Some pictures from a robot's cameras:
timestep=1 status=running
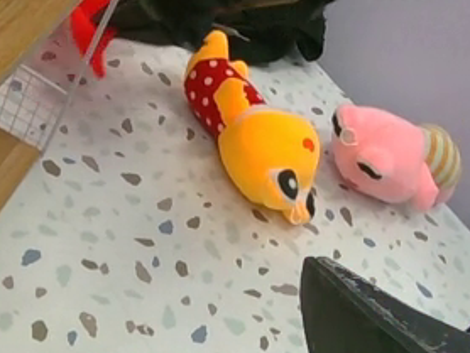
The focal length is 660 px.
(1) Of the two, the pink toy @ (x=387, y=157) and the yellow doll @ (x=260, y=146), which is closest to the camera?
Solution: Should be the yellow doll.
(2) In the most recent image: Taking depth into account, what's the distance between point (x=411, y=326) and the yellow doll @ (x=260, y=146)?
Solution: About 51 cm apart.
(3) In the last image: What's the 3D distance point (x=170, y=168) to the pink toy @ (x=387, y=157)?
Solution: Just about 24 cm.
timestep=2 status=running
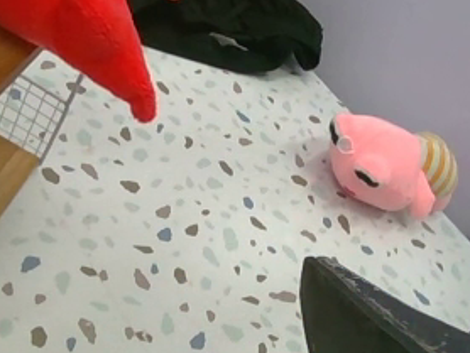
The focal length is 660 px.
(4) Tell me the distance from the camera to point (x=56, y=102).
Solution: Maybe 62 cm.
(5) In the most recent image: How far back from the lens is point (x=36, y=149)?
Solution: 57 cm, roughly.
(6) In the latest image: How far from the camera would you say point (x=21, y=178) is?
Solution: It's roughly 52 cm from the lens.
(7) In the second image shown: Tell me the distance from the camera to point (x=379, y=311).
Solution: Its depth is about 11 cm.
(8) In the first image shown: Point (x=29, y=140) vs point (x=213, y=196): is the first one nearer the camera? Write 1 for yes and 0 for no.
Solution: 1
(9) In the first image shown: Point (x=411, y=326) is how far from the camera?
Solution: Roughly 10 cm from the viewpoint.
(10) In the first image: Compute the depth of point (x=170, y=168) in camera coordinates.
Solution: It's about 63 cm away.
